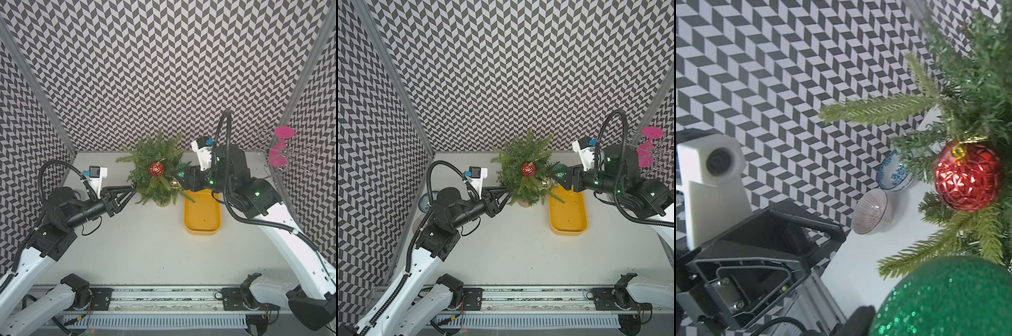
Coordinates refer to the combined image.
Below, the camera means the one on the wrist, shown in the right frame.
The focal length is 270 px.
the point at (809, 95) camera range: 73 cm.
camera range to the point at (939, 133): 22 cm.
the ribbed bowl at pixel (876, 212) depth from viewpoint: 70 cm.
the point at (953, 328) z distance from camera: 6 cm.
